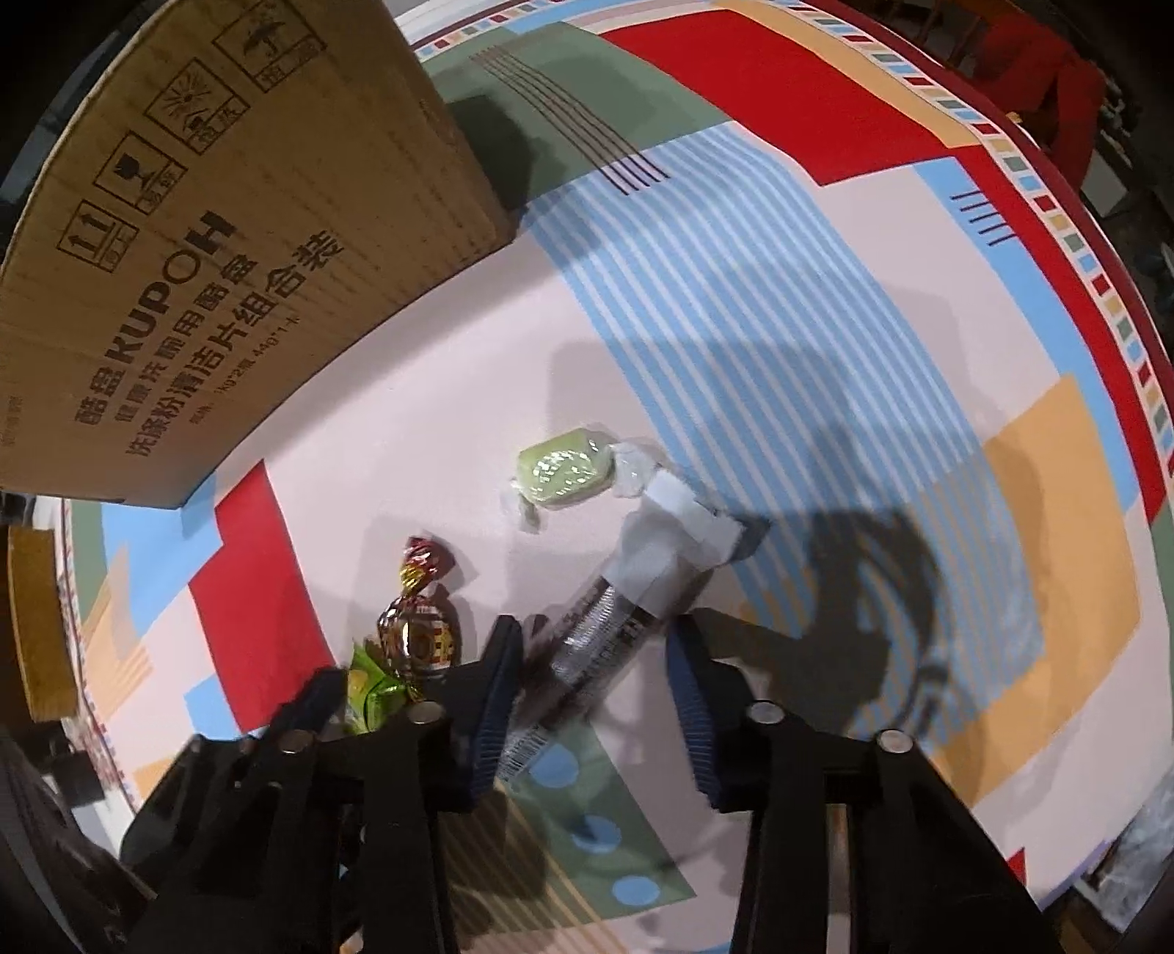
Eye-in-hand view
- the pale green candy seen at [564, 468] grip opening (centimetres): 1.9
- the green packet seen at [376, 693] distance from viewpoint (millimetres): 123
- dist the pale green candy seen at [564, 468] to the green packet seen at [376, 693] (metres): 0.093
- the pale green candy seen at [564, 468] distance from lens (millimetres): 125
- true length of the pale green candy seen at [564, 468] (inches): 1.1
